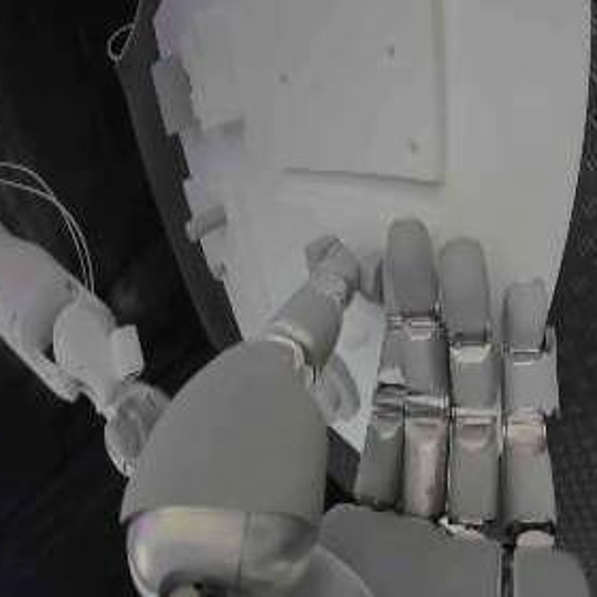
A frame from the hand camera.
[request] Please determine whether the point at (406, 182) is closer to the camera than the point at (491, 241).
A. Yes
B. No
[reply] B
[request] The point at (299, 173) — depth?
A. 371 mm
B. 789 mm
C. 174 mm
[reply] C
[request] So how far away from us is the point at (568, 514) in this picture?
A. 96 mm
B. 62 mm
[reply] A
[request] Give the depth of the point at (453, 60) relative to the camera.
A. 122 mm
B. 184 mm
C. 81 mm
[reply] C
